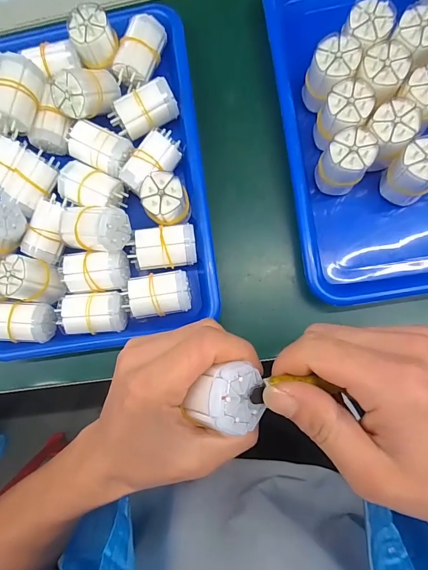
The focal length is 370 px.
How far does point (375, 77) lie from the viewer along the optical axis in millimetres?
324

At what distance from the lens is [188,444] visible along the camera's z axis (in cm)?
20.0

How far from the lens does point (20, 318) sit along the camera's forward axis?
13.44 inches

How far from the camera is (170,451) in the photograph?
199mm

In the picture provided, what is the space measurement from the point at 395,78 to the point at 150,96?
21.2cm

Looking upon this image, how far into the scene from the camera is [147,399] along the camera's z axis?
0.606 feet

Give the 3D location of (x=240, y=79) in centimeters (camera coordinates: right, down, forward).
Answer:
(2.6, -21.3, 39.8)

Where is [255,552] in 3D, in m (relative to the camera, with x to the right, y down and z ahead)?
(0.035, 0.228, 0.302)

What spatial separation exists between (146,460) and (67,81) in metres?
0.325

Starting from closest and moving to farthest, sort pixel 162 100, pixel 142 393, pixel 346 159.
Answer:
1. pixel 142 393
2. pixel 346 159
3. pixel 162 100

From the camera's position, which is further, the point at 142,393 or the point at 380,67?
the point at 380,67

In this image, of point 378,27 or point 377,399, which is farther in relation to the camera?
point 378,27

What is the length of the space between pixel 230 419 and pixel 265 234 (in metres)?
0.231

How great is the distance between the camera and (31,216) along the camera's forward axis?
0.357m

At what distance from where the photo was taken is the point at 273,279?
372mm

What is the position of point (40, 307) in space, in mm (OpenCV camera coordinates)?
(-169, 22, 347)

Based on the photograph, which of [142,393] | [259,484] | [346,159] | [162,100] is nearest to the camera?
[142,393]

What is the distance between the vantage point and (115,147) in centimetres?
35.2

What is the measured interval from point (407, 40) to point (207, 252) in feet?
0.785

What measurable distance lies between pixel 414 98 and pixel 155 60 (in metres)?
0.237

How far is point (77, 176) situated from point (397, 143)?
0.283 m

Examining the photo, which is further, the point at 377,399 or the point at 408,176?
the point at 408,176

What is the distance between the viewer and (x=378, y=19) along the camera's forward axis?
0.328m
